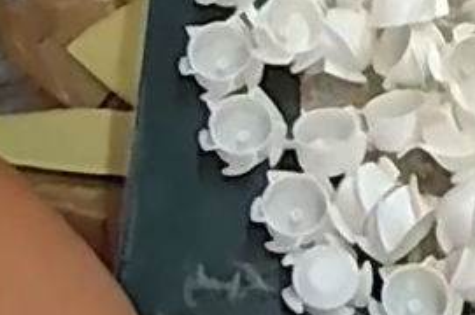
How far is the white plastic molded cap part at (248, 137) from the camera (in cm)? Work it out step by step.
Edge pixels: (200, 145), (283, 118)
Actual size: about 3.4 cm
Size in pixels = sqrt((283 - 200)^2 + (145 - 118)^2) = 87 px
Focal length: about 1090 px
Distance from the camera = focal length * actual size / size in pixels = 1090 * 3.4 / 87 = 42.6 cm
